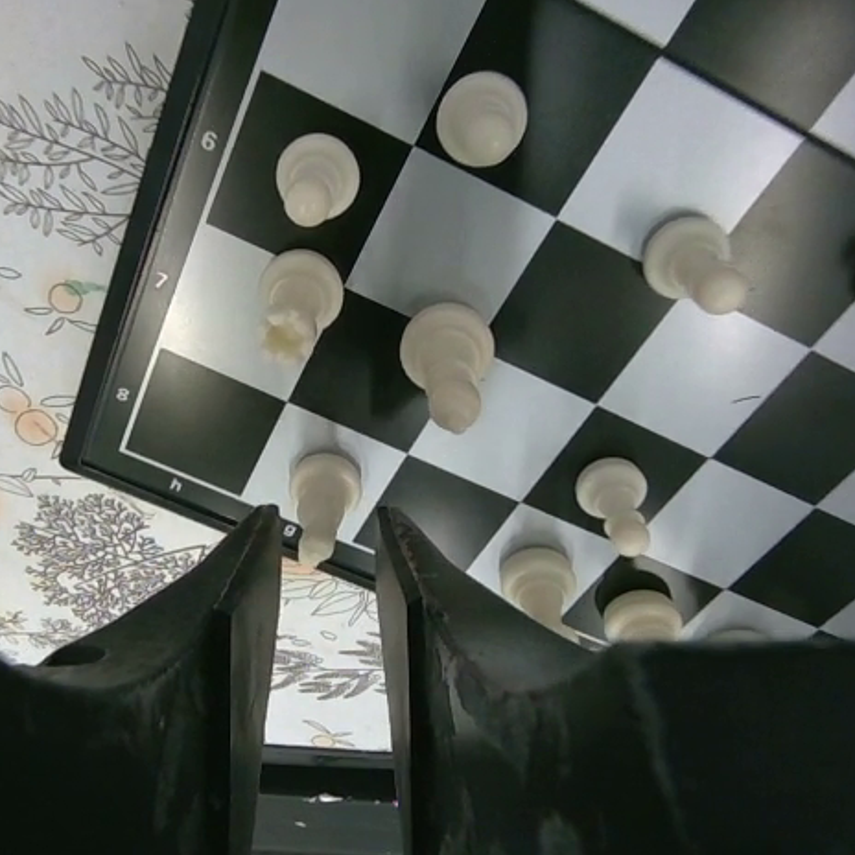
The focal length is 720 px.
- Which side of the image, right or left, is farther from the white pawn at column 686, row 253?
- left
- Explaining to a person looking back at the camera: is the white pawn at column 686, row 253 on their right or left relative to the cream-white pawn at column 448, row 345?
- left
